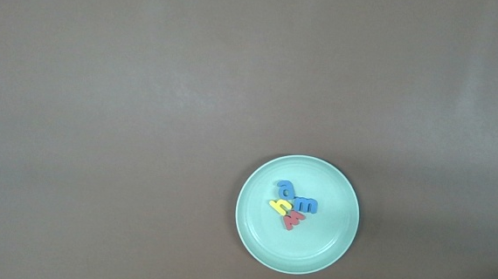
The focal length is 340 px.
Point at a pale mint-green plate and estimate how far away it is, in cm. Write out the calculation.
Location: (303, 249)
Endpoints: (236, 214), (358, 214)
Size in the image = 358 - 236 = 122 px
Real size ≈ 20.0 cm
Distance from the camera = focal length × real size / size in the image = 340 × 20.0 / 122 = 55.7 cm
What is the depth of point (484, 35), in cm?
52.6
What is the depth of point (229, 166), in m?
0.576
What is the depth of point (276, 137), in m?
0.565
